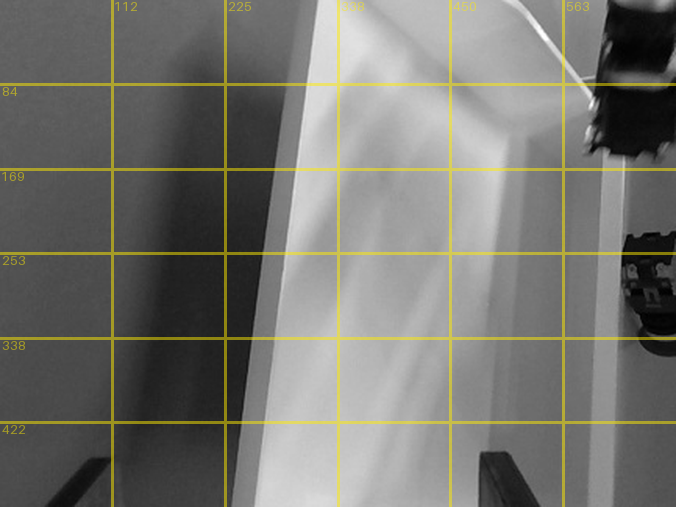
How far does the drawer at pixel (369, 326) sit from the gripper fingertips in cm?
approx 12.7 cm
